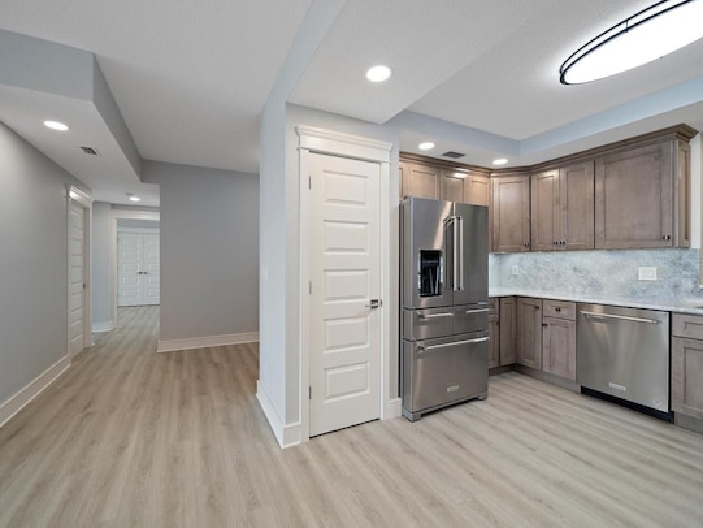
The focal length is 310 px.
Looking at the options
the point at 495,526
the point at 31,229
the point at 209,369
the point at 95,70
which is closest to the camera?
the point at 495,526

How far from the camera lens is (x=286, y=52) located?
2007 mm

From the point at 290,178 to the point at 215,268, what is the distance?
3085 mm

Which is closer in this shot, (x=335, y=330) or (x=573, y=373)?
(x=335, y=330)

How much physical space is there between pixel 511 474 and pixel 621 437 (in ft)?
3.76

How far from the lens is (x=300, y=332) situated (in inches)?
88.5

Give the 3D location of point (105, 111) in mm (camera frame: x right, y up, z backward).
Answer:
(-1892, 1172, -2215)

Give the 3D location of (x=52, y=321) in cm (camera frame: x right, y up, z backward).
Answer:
(-337, -65, -323)

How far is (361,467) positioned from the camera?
1.98 metres

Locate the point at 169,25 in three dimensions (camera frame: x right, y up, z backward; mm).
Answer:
(-1067, 1391, -1704)

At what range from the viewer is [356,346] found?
251 centimetres

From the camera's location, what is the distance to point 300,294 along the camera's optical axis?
2.25 metres

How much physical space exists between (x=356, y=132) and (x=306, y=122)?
45cm

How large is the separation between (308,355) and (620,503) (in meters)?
1.94

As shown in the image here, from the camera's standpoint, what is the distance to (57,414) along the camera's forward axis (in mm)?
2464

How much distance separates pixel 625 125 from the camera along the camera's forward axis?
2.82 metres

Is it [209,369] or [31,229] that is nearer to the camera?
[31,229]

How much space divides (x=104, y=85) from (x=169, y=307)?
3.07 metres

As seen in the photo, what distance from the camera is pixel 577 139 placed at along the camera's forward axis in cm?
315

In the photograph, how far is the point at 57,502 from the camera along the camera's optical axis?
1568mm

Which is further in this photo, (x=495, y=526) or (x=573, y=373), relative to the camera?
(x=573, y=373)

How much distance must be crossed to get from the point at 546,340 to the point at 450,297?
151cm

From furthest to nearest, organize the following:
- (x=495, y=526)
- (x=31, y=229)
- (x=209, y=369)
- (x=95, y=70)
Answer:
(x=209, y=369), (x=31, y=229), (x=95, y=70), (x=495, y=526)
